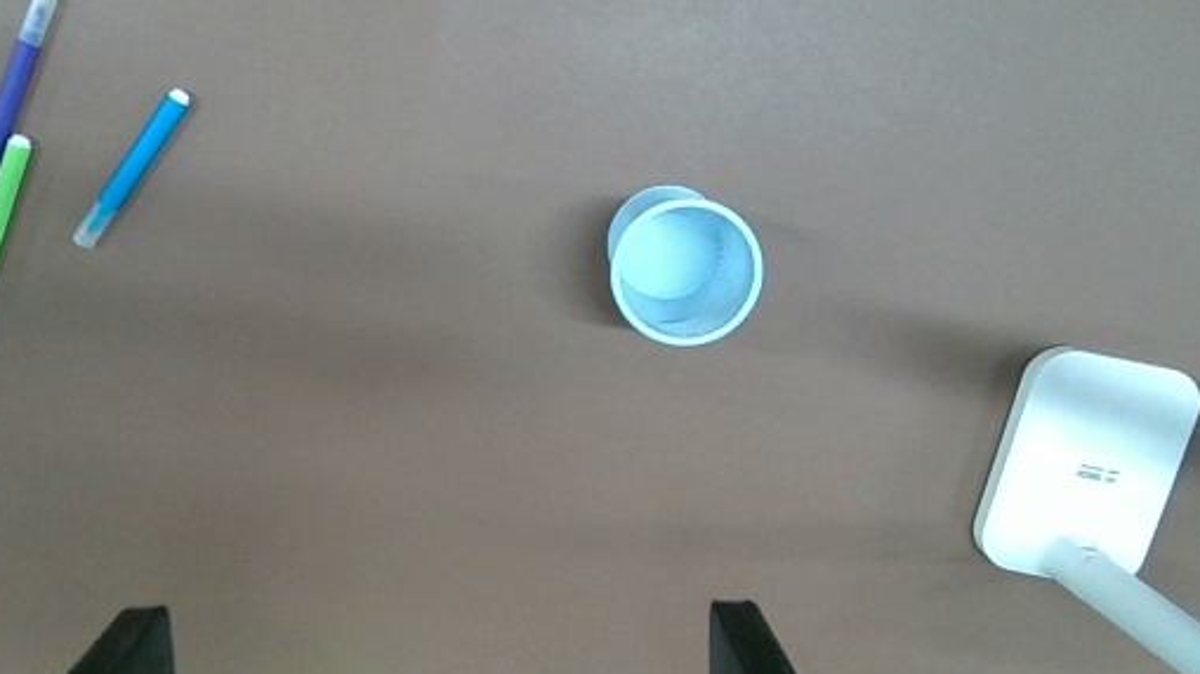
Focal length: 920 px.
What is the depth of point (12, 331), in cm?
67.0
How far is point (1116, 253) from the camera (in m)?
0.624
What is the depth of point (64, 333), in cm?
66.9
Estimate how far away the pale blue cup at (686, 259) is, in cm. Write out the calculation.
Real size ≈ 9.6 cm
Edges: (686, 189), (686, 345)
Size in the image = 345 − 189 = 156 px
Depth = focal length × real size / size in the image = 920 × 9.6 / 156 = 56.6 cm
